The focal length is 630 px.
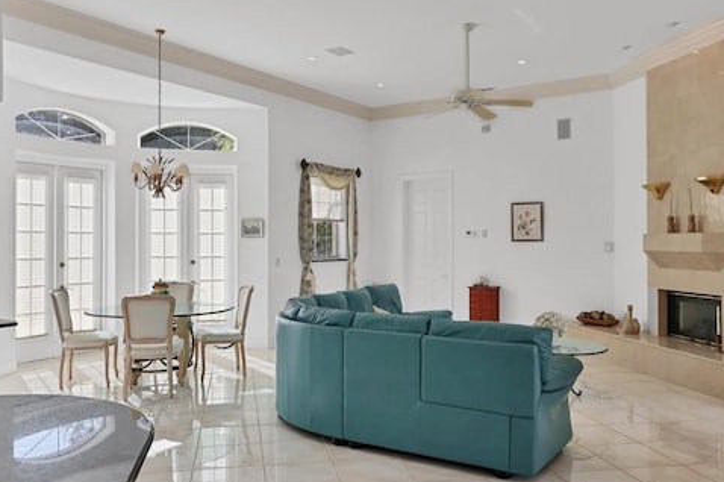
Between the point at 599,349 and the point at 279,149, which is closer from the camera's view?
the point at 599,349

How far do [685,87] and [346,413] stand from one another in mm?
4933

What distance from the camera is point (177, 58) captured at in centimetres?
661

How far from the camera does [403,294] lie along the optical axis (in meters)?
9.45

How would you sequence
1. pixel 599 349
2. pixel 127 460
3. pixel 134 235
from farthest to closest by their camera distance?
pixel 134 235
pixel 599 349
pixel 127 460

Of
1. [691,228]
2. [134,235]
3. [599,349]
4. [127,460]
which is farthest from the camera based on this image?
[134,235]

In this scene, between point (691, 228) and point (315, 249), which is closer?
point (691, 228)

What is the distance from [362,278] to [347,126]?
7.51 ft

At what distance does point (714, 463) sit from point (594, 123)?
4.80 meters

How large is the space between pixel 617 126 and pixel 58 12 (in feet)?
20.6

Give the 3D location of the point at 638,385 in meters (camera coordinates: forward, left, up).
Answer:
(6.22, -2.70, -1.41)

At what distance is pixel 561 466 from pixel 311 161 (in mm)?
5509

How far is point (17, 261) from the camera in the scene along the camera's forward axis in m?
6.94

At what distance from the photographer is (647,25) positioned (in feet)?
19.9

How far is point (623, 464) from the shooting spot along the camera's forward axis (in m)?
4.14

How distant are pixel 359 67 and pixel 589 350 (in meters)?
4.15

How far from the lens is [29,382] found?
6157mm

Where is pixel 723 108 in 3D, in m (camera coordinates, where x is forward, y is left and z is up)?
(6.09, -3.46, 1.27)

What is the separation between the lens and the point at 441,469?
4054mm

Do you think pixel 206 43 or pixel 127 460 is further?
pixel 206 43

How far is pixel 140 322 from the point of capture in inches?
218

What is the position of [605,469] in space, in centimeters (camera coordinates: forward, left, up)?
(406, -155, -145)

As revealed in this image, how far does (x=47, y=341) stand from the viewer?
7.31 meters
